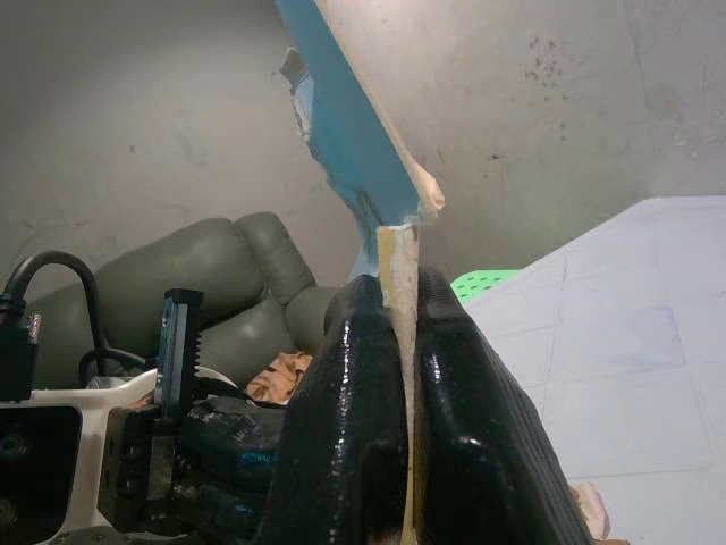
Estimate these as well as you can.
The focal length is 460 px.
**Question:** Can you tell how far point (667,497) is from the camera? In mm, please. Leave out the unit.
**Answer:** 283

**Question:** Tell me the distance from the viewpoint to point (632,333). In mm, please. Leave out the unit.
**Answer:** 448

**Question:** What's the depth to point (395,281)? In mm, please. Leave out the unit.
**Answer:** 76

